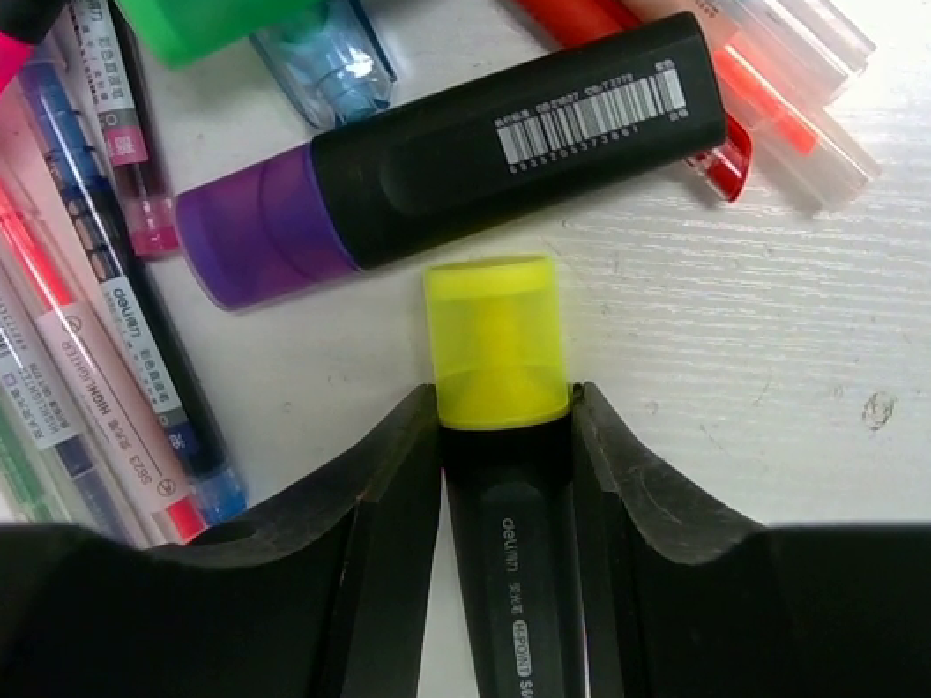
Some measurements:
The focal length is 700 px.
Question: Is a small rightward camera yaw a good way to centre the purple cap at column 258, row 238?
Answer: No

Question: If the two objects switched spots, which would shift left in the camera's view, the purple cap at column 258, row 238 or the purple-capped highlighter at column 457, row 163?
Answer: The purple-capped highlighter

